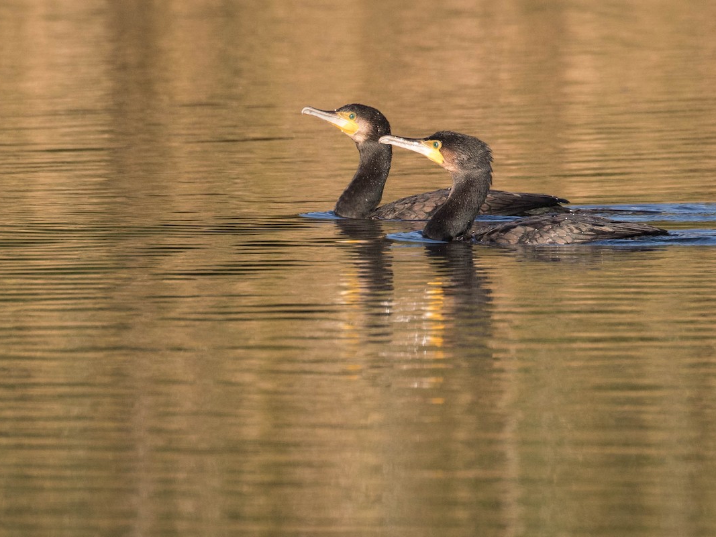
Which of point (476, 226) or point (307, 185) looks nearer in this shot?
point (476, 226)

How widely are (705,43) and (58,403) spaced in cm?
3694

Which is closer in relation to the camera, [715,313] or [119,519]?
[119,519]

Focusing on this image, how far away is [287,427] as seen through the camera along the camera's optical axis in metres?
10.1

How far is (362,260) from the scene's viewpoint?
16735mm

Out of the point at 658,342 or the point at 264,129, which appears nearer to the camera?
the point at 658,342

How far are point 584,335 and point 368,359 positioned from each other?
172 centimetres

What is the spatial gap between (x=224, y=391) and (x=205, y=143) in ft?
57.6

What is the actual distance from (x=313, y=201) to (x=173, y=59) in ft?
75.7

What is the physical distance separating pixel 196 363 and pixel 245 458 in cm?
241

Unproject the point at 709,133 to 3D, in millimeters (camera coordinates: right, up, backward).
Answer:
(5603, 2144, -26771)

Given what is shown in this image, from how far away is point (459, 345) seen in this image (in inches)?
486

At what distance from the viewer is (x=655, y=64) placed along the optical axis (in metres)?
39.5

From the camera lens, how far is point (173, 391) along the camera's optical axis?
11.1 meters

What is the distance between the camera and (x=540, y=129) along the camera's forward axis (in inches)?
1124

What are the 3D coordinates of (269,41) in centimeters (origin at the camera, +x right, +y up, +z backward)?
(-250, 640, -4743)

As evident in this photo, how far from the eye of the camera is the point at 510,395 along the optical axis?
35.1 ft

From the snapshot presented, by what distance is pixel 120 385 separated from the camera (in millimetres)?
11221

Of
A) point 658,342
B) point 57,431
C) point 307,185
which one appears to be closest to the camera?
point 57,431

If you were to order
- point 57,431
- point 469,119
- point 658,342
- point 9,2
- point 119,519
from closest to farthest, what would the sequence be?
point 119,519 → point 57,431 → point 658,342 → point 469,119 → point 9,2

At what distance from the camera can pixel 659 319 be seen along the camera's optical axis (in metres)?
13.0

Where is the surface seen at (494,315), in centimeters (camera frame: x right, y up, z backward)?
(109, -38, -1339)

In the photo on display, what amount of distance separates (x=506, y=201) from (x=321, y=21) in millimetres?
34454
